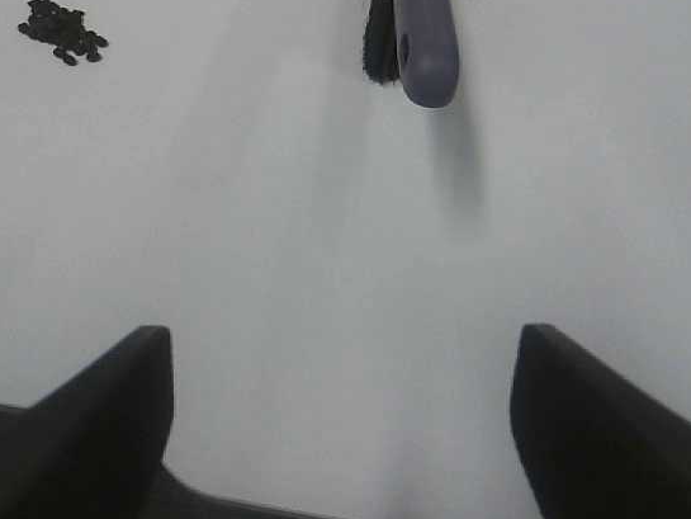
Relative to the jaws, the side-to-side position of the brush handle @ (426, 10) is 4.5 centimetres to the right.
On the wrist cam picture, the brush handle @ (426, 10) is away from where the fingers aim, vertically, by 5.0 centimetres up.
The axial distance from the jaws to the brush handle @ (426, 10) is 22.1 centimetres.
